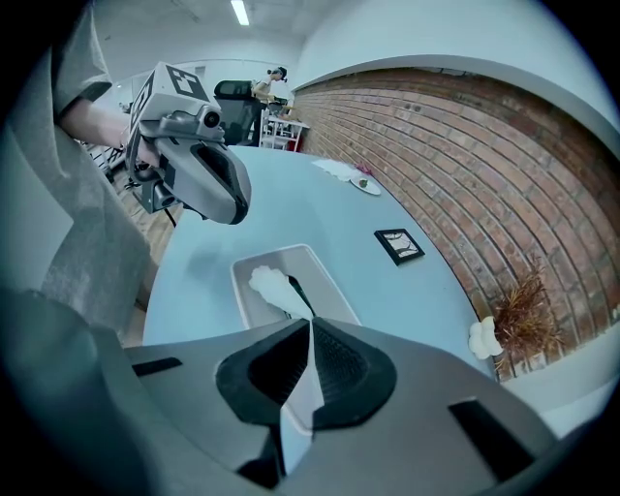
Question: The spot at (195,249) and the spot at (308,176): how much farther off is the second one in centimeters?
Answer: 30.1

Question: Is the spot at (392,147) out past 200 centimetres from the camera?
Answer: nope

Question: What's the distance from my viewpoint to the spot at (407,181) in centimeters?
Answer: 58.6

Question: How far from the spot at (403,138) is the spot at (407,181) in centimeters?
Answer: 24.1

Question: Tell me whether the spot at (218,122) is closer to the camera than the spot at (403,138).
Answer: yep

